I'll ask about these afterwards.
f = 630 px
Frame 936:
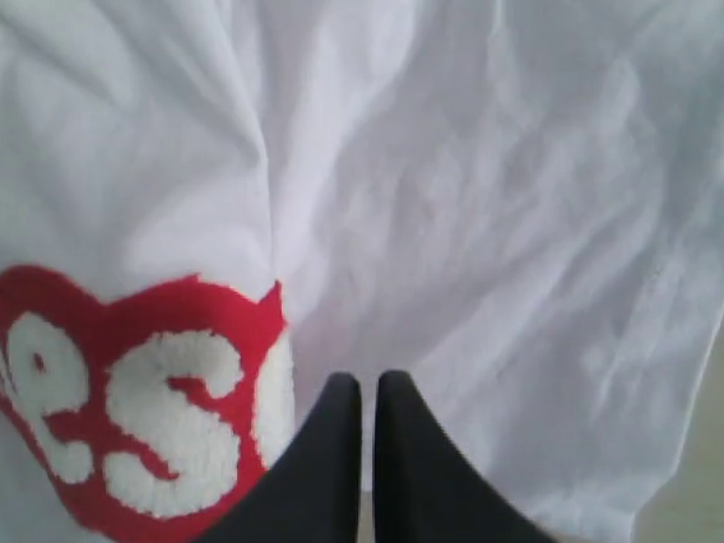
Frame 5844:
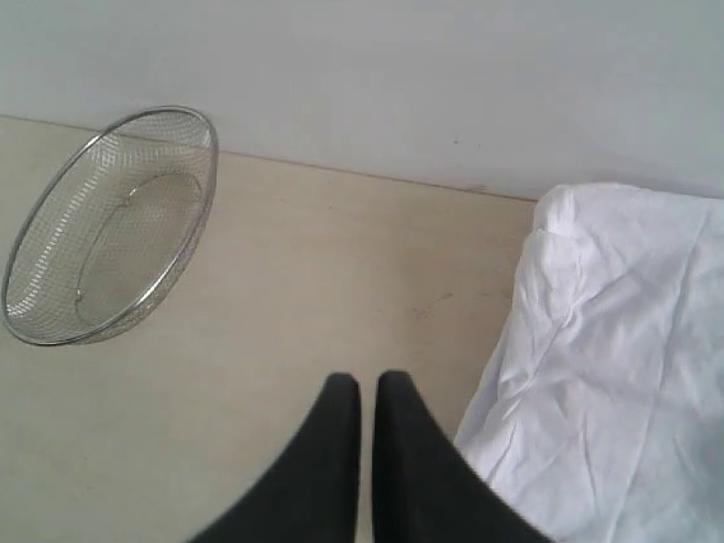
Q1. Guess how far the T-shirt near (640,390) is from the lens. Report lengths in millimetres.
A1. That's 436 mm.

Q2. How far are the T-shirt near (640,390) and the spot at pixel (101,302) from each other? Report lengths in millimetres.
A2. About 542 mm, straight-line.

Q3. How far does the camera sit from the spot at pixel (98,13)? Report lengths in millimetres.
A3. It's roughly 645 mm from the lens.

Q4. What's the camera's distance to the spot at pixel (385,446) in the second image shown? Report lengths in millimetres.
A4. Looks like 91 mm.

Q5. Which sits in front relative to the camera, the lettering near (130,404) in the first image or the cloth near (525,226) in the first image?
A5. The lettering is nearer the lens.

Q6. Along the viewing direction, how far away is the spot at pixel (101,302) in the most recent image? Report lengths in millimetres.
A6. About 692 mm from the camera.

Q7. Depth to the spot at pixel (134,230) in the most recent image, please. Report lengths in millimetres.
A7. 748 mm, roughly.

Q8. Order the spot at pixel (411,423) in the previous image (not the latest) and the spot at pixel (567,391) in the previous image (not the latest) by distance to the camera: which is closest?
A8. The spot at pixel (411,423) in the previous image (not the latest) is closer to the camera.

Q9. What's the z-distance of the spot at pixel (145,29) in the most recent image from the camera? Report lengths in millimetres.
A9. 635 mm or so.

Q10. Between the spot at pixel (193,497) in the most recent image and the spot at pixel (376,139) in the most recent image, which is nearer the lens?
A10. The spot at pixel (193,497) in the most recent image is closest.

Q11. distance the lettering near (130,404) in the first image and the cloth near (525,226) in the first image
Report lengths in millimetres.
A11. Around 114 mm, point to point.

